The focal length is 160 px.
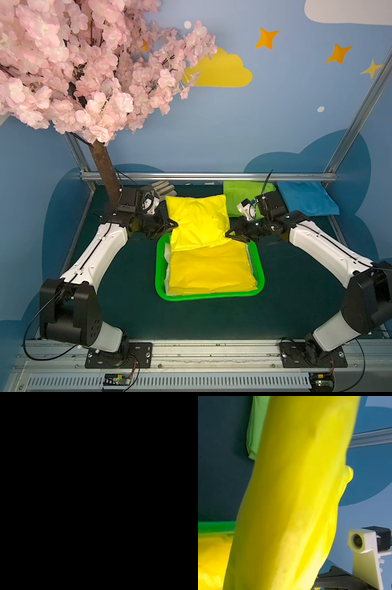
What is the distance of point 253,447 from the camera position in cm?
35.7

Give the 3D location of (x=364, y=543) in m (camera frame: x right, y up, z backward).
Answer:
(0.094, -0.069, -0.260)

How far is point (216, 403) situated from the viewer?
0.929 feet

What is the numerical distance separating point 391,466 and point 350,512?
0.212m

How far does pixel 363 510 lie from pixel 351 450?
9.67 inches

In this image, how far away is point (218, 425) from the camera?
11.33 inches

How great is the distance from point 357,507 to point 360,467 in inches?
6.17

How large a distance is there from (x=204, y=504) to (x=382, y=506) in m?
0.708

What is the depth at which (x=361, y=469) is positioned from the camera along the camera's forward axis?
2.631 feet

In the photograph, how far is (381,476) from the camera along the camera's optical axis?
0.780 meters

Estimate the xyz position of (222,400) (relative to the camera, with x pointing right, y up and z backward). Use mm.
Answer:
(-134, 159, -296)

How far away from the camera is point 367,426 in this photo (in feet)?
2.501

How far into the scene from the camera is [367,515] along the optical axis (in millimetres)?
778

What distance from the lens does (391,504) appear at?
763 mm

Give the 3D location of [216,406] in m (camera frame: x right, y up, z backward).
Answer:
(-0.141, 0.145, -0.282)

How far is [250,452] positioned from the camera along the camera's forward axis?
0.364 metres
